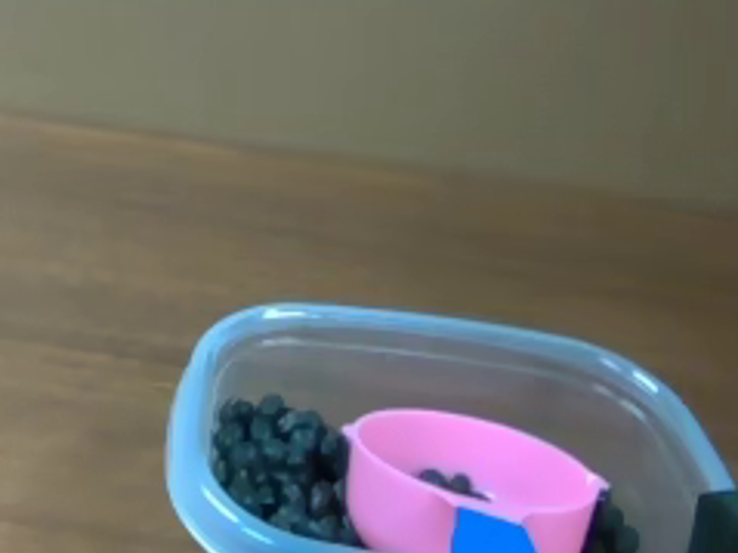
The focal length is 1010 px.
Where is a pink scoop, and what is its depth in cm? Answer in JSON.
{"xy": [412, 434], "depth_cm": 32.6}
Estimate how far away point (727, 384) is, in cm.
46.4
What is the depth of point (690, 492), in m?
0.298
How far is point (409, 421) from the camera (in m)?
0.327
